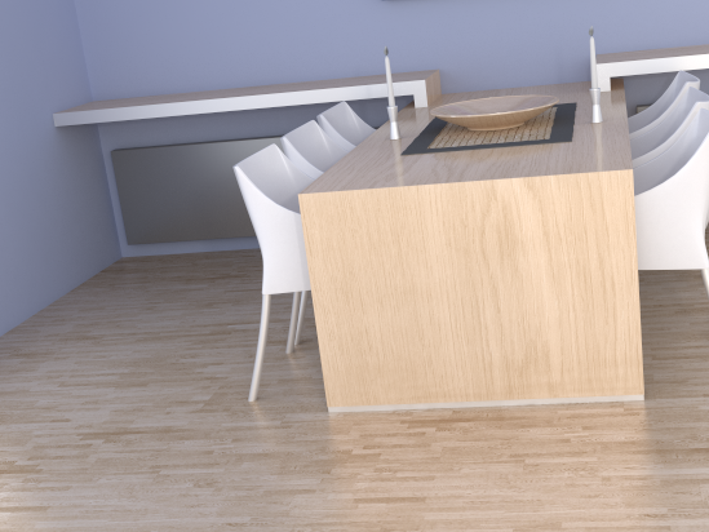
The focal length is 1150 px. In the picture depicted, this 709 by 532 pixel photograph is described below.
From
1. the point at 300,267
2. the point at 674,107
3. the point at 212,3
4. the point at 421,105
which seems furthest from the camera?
the point at 212,3

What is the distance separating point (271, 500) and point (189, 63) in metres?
3.32

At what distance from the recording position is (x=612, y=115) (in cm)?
433

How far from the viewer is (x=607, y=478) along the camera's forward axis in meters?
2.97

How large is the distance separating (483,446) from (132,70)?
3451 mm

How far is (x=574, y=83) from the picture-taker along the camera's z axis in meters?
5.50

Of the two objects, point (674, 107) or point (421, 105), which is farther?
point (421, 105)

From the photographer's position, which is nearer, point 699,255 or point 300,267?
point 699,255

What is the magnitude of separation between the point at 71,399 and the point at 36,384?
28 centimetres

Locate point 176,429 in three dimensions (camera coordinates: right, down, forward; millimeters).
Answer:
(-573, 528, 3712)

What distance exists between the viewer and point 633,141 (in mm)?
4421

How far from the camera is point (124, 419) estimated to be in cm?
386

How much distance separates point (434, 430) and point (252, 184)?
38.8 inches

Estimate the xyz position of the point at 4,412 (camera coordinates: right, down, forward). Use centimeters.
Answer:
(-123, 52, 408)

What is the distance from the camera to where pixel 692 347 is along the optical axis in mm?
3841

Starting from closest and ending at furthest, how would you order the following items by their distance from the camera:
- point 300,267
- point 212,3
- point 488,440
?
point 488,440 < point 300,267 < point 212,3

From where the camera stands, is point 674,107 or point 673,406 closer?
point 673,406

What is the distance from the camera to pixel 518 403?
354cm

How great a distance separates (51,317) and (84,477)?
195cm

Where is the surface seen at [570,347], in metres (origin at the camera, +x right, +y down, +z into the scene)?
(0.66, 0.25, 3.46)

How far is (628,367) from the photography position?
3434 mm

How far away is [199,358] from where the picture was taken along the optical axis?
440 centimetres

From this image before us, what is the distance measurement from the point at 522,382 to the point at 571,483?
0.59 m
